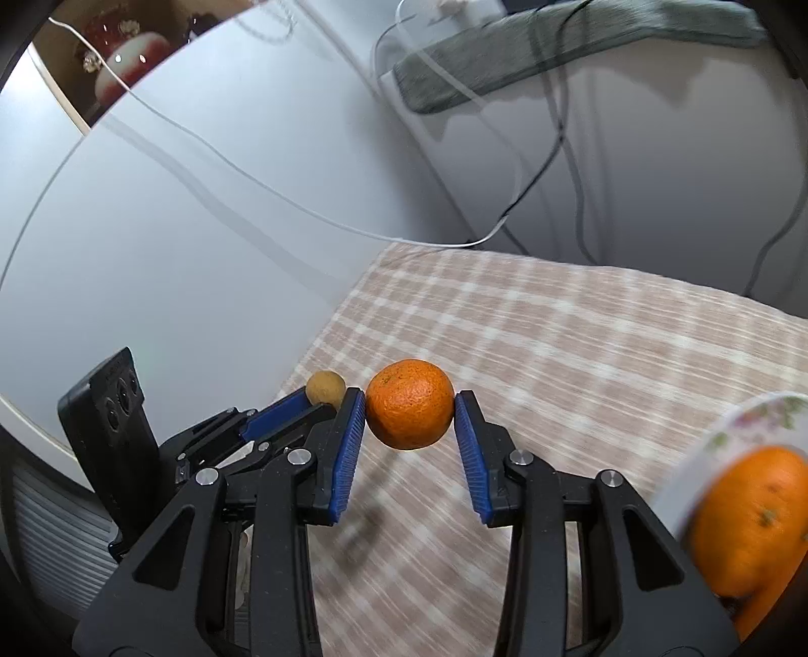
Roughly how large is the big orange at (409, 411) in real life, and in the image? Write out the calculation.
Physical span ≈ 3.5 cm
Edges: (409, 359), (409, 449)
Apparent span = 449 − 359 = 90 px
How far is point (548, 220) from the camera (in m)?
0.390
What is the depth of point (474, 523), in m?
0.160
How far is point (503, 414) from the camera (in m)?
0.196
